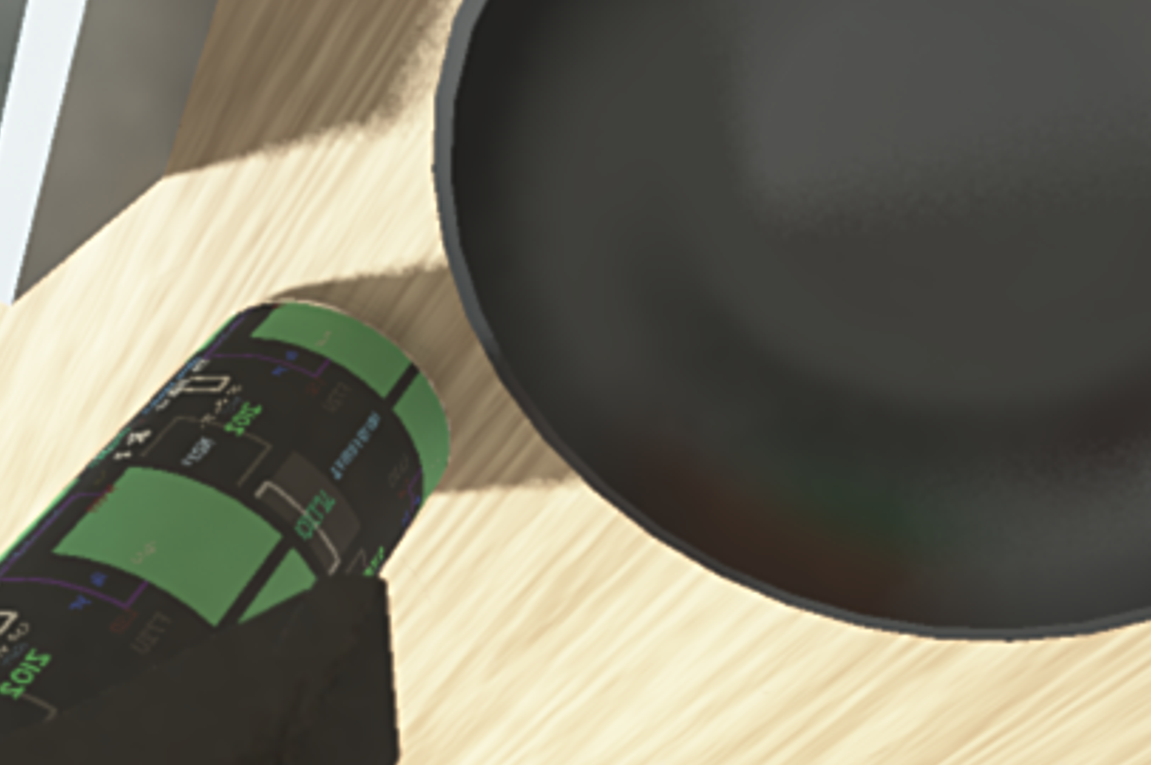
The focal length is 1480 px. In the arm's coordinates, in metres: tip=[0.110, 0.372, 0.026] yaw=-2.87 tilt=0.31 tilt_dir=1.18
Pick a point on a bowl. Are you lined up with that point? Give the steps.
Bowl: at (959, 182)
Going straight down, the gripper lands at: (944, 133)
Offset right in the image: about 0.003 m
Offset up in the image: about -0.008 m
Image right, in the arm's axes = (cos(yaw), sin(yaw)) = (cos(-2.87), sin(-2.87)) = (-0.963, -0.268)
Image up, in the arm's axes = (-sin(yaw), cos(yaw)) = (0.268, -0.963)
Move = offset right * image right + offset up * image up = 0.003 * (-0.963, -0.268) + (-0.008) * (0.268, -0.963) = (-0.005, 0.007) m
Goal = tip + move = (0.110, 0.372) + (-0.005, 0.007) = (0.105, 0.379) m
Length of the move = sqrt((-0.005)^2 + 0.007^2) = 0.009 m
Lined up (within 0.02 m)? 0.009 < 0.02, so yes
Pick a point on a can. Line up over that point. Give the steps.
Can: at (182, 528)
Going straight down, the gripper lands at: (944, 133)
Offset right in the image: about -0.108 m
Offset up in the image: about -0.053 m
Image right, in the arm's axes = (cos(yaw), sin(yaw)) = (cos(-2.87), sin(-2.87)) = (-0.963, -0.268)
Image up, in the arm's axes = (-sin(yaw), cos(yaw)) = (0.268, -0.963)
Move = offset right * image right + offset up * image up = -0.108 * (-0.963, -0.268) + (-0.053) * (0.268, -0.963) = (0.090, 0.080) m
Goal = tip + move = (0.110, 0.372) + (0.090, 0.080) = (0.200, 0.452) m
Length of the move = sqrt(0.090^2 + 0.080^2) = 0.120 m
Already lined up (within 0.02 m)? 0.120 >= 0.02, so no
